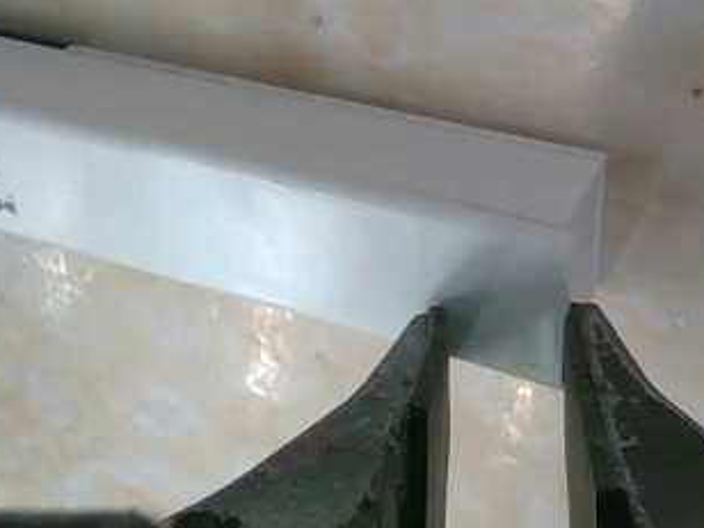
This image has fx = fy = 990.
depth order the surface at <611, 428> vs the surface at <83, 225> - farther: the surface at <83, 225>
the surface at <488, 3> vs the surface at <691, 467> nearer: the surface at <691, 467>
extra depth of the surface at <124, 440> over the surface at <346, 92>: 10 cm
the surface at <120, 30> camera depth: 18 cm
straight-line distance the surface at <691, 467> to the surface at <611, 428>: 1 cm
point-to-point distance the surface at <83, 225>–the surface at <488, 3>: 8 cm
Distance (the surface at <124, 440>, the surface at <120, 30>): 12 cm
